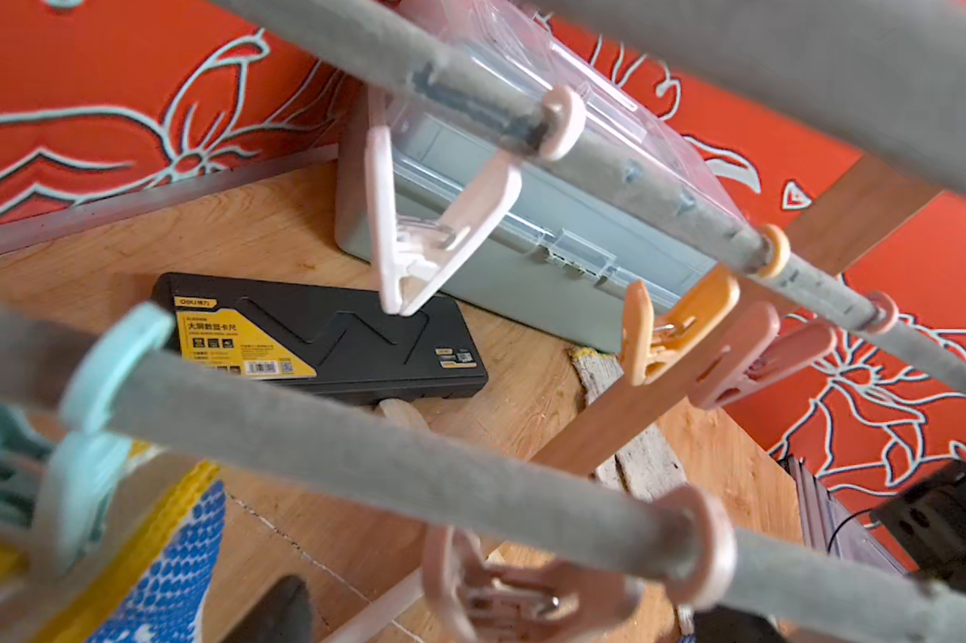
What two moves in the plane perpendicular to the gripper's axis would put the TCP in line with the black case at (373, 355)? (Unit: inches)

left: 3.7in, down: 5.4in

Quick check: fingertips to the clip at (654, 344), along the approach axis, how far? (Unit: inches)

3.8in

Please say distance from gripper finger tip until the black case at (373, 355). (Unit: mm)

327mm

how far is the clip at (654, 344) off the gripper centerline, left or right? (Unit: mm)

right: 53mm

